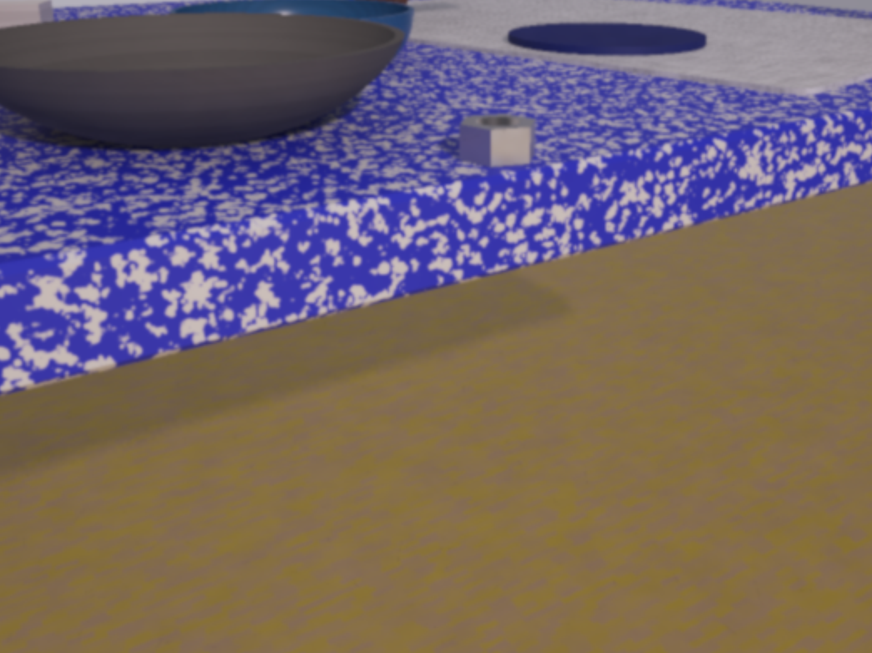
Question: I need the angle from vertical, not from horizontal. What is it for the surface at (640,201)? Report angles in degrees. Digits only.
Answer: 0

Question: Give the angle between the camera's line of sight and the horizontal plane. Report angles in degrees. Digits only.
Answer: 24

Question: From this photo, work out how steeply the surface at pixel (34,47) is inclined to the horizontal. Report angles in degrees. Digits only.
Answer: 53

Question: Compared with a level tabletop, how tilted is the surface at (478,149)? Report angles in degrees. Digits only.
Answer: 90

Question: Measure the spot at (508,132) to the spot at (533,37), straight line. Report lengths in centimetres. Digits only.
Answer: 22.0

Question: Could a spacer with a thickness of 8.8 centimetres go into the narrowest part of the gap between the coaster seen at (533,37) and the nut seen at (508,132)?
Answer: yep

